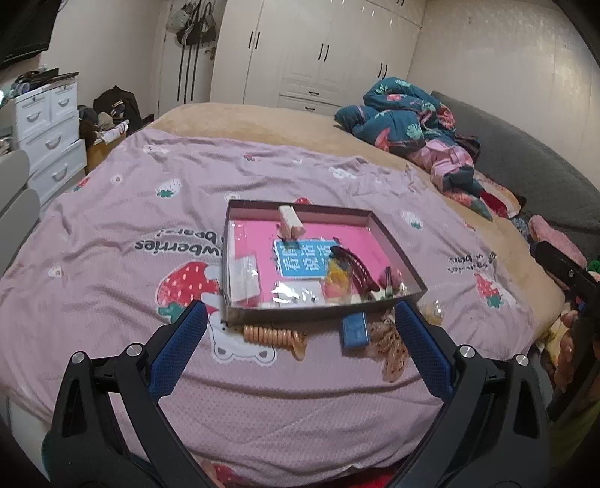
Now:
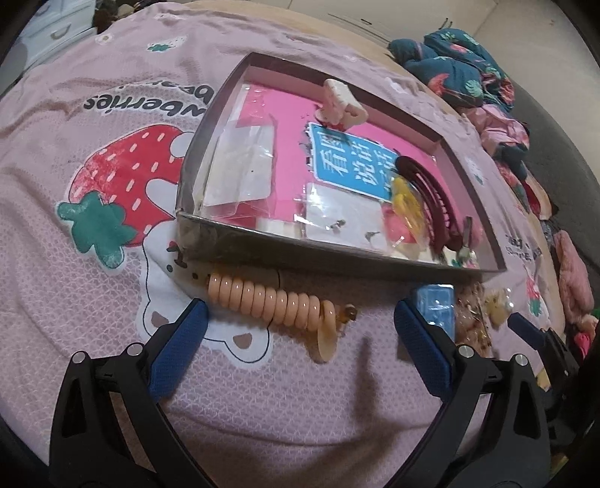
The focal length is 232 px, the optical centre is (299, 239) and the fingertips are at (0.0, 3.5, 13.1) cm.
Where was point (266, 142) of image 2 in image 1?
[253, 266]
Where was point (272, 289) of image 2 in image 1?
[270, 329]
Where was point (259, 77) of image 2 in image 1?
[239, 214]
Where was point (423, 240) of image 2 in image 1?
[347, 294]
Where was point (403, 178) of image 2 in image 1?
[335, 259]
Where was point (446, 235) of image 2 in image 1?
[365, 285]
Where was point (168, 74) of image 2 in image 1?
[183, 223]
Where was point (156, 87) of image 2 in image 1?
[181, 235]
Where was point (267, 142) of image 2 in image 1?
[253, 267]
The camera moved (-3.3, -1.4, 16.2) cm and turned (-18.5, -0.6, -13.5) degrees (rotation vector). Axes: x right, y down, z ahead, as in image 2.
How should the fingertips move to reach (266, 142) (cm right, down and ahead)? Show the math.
In image 1: (253, 266)
Lens distortion: too large to triangulate
Estimated depth ≈ 14.0 cm
Right of the camera ≈ -2.2 cm
Down from the camera ≈ -6.3 cm
From the fingertips = (right, down, depth) - fingertips = (-2.2, -6.3, 14.0) - (0.0, 3.5, 13.1) = (-2.2, -9.8, 0.9) cm
Between the fingers? no
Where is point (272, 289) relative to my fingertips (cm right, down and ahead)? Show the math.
In image 1: (270, 329)
Lens distortion: too large to triangulate
Estimated depth ≈ 10.8 cm
Right of the camera = (x - centre x) · depth / focal length = (272 - 299) · 10.8 / 232 = -1.3 cm
Down from the camera = (y - centre y) · depth / focal length = (289 - 239) · 10.8 / 232 = 2.3 cm
From the fingertips = (right, down, depth) - fingertips = (-1.3, 2.3, 10.8) - (0.0, 3.5, 13.1) = (-1.3, -1.2, -2.3) cm
Between the fingers? maybe
